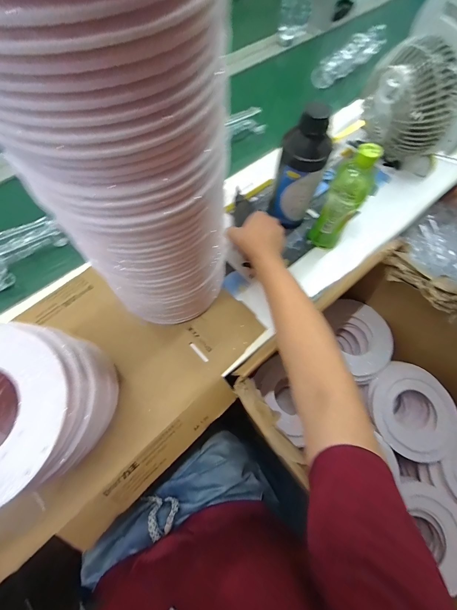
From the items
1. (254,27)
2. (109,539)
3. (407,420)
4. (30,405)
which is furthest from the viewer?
(254,27)

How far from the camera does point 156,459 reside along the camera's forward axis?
440 millimetres

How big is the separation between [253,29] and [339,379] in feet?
4.533

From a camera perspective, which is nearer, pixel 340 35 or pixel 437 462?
pixel 437 462

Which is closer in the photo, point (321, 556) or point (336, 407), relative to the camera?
point (321, 556)

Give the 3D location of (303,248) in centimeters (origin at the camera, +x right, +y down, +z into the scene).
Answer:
(15.4, -11.5, 58.3)

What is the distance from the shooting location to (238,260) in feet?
1.854

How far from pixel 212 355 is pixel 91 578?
1.305 ft

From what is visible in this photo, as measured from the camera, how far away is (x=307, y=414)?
0.330 meters

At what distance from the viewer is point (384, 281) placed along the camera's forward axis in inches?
26.56

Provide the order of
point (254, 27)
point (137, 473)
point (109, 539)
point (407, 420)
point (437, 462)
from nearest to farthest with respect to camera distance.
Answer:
point (137, 473) < point (109, 539) < point (437, 462) < point (407, 420) < point (254, 27)

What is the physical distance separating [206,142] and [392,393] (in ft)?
2.132

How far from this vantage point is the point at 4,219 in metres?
0.696

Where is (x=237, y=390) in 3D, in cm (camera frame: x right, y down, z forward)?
(1.4, 13.0, 43.2)

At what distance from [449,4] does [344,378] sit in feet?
2.142

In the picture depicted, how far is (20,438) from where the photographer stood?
29.3 centimetres

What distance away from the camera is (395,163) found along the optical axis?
27.22 inches

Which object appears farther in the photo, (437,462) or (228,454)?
(437,462)

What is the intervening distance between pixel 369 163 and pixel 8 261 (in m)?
0.648

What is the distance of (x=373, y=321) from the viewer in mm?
708

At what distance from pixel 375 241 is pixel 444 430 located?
0.446 metres

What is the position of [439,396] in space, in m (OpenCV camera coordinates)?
(0.502, 0.218, 0.676)

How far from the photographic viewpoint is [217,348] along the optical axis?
0.496 m
